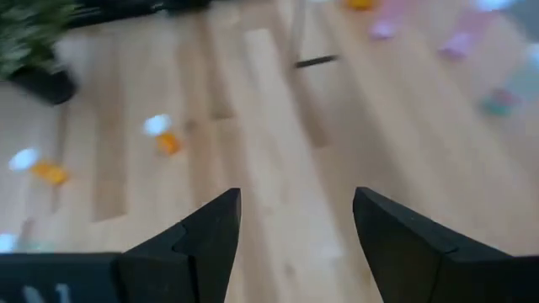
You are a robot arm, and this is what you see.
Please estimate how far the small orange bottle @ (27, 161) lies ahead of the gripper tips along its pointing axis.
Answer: Approx. 8.1 inches.
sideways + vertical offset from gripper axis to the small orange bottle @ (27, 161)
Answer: Go 12.2 inches to the left and 2.7 inches down.
